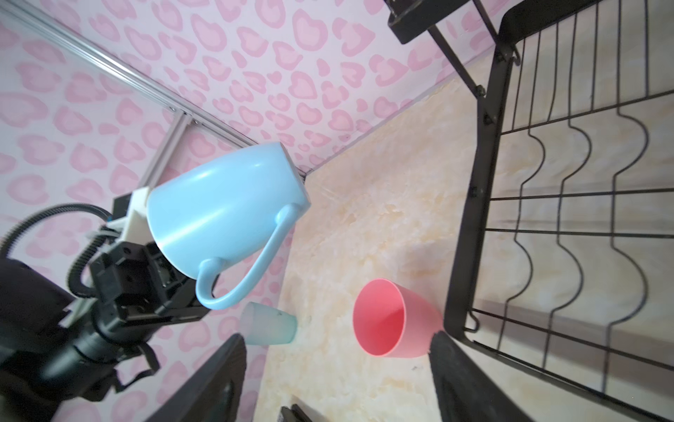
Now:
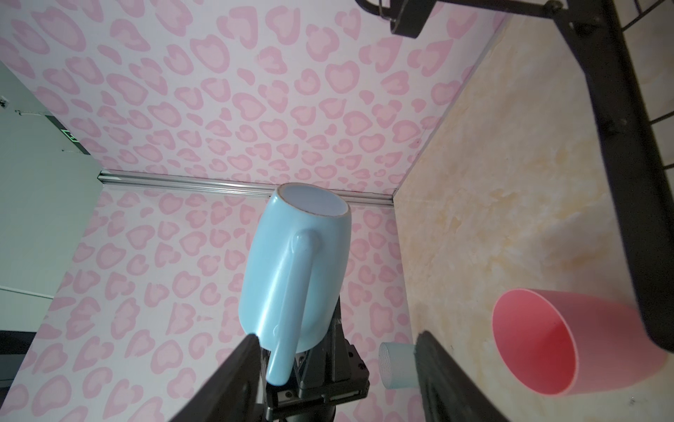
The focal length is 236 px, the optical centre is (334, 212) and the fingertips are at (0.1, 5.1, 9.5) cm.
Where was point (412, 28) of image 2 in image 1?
[403, 35]
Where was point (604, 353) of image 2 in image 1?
[417, 332]
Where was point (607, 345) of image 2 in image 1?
[420, 327]
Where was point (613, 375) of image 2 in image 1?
[415, 347]
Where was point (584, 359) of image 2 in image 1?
[405, 334]
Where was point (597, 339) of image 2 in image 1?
[417, 322]
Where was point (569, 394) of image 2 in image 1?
[387, 356]
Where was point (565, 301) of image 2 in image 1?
[408, 295]
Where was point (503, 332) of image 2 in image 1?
[360, 308]
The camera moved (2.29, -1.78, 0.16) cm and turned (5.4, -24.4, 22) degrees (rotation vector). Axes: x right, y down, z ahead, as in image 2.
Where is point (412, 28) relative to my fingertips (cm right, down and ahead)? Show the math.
Same point in image 1: (403, 35)
Lens distortion: small, but non-square pixels can throw off triangulation
Depth by eye ≈ 16.0 cm
Right of the camera ≈ 5.3 cm
Down from the camera ≈ -11.6 cm
Offset = (right, down, depth) - fingertips = (5.3, -11.6, 16.0) - (0.1, 5.1, 9.5) = (5.2, -16.7, 6.5) cm
Between the fingers? no
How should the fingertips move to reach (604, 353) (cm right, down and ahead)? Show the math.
Same point in image 1: (417, 332)
Lens distortion: small, but non-square pixels can throw off triangulation
Depth by eye ≈ 17.7 cm
Right of the camera ≈ 20.3 cm
Down from the camera ≈ 9.9 cm
Offset = (right, down, depth) - fingertips = (20.3, 9.9, 17.7) - (0.1, 5.1, 9.5) = (20.2, 4.8, 8.2) cm
Between the fingers? no
